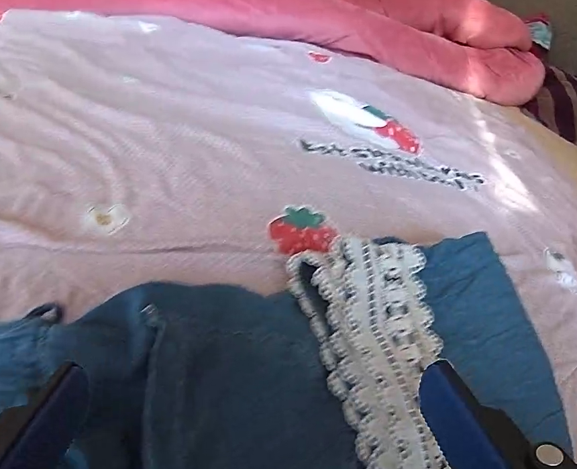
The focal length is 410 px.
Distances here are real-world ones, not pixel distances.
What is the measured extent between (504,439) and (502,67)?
1.23m

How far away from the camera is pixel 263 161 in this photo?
1.280 feet

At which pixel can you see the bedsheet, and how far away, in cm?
(117,162), 33.6 cm

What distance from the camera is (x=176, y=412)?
0.489 ft

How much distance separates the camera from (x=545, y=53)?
54.38 inches

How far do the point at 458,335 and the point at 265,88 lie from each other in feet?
1.30

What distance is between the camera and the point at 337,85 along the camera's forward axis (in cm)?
59.7

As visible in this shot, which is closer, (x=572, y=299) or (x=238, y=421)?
(x=238, y=421)

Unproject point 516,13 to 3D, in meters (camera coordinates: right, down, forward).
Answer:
(1.078, -1.025, 1.503)

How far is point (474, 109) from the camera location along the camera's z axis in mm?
737

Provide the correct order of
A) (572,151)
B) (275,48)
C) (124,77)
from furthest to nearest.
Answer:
(572,151)
(275,48)
(124,77)

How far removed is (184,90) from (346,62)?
0.36 metres

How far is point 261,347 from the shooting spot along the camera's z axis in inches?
7.99

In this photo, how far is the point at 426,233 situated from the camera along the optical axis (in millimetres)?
373

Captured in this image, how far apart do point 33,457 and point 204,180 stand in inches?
11.66

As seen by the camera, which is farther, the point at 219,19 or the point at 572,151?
the point at 572,151

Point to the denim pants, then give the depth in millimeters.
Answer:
(239, 418), 170 millimeters

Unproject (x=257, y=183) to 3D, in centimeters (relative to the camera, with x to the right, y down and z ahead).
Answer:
(-2.7, -4.5, 36.4)

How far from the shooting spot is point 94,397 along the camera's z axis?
13.5 centimetres

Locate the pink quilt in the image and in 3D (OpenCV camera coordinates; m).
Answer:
(486, 49), at (0.612, -0.564, 1.066)
